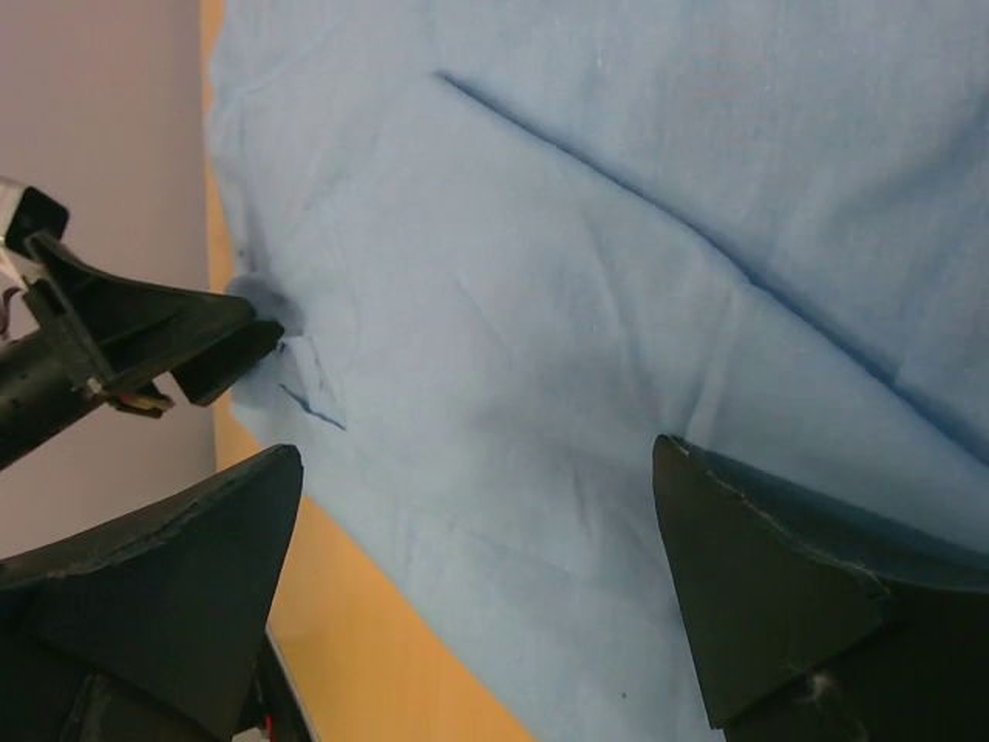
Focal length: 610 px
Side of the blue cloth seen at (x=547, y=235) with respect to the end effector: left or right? right
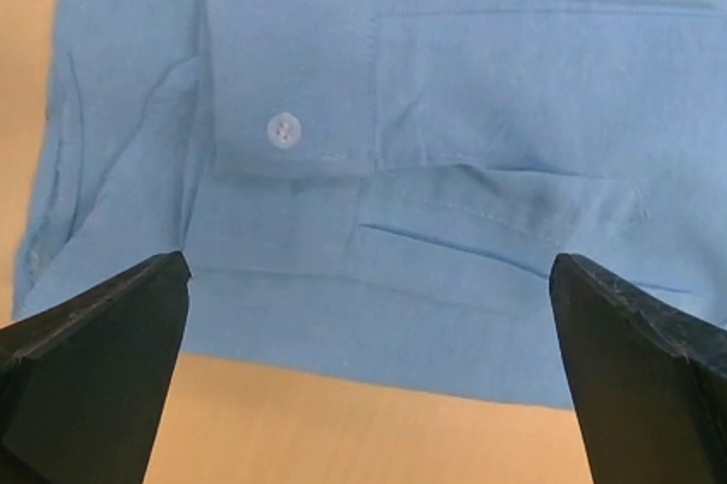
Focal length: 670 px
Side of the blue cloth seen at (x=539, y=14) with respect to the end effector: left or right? right
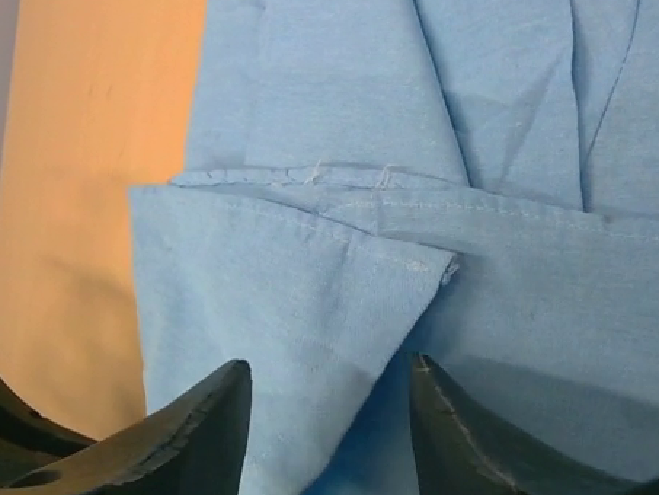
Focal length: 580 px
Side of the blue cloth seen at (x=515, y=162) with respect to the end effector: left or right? right
